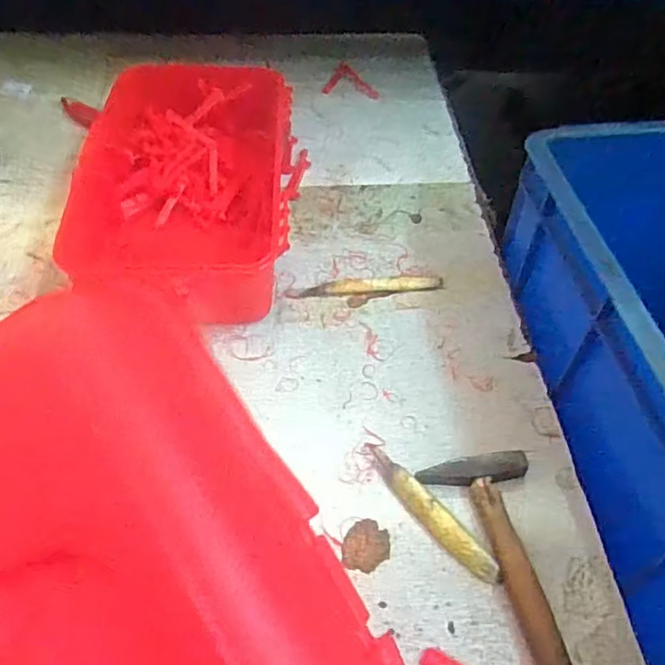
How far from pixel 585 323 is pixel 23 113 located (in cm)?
74.2

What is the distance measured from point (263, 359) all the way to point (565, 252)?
292 millimetres

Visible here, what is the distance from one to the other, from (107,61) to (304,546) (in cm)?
92.5

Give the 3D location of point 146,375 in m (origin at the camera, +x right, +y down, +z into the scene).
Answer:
(-0.077, 0.018, 0.257)

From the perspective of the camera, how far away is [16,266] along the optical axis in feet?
2.10

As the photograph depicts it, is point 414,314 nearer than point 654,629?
No

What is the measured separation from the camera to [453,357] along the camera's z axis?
23.22 inches

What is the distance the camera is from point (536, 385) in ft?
1.87

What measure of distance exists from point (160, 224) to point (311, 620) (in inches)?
20.20

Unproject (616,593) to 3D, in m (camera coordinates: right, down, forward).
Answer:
(0.207, 0.191, 0.454)

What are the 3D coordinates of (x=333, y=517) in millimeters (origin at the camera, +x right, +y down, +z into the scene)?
(1, 145, 488)

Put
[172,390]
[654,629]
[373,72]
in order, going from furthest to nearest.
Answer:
1. [373,72]
2. [654,629]
3. [172,390]

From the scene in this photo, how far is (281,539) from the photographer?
10.38 inches

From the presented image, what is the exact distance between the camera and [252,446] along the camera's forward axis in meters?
0.28

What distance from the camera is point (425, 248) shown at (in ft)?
2.25

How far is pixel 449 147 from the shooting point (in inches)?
32.02

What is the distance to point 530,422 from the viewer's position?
544 mm

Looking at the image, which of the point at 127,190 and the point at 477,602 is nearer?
the point at 477,602

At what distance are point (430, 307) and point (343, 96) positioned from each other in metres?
0.41

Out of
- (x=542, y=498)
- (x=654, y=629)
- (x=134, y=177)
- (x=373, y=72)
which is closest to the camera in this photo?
(x=654, y=629)

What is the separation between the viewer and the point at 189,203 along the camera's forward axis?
0.69 m

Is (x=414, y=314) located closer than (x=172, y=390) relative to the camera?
No

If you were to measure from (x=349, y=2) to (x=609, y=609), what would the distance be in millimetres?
915
